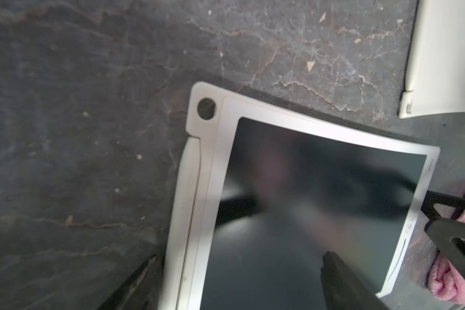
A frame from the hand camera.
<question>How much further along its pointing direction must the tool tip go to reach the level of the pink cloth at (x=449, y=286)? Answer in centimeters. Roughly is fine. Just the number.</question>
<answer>11</answer>
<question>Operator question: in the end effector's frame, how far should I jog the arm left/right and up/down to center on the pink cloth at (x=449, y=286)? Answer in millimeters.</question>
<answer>right 286, then down 194</answer>
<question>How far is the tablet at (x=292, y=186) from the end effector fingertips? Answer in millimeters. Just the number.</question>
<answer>50</answer>
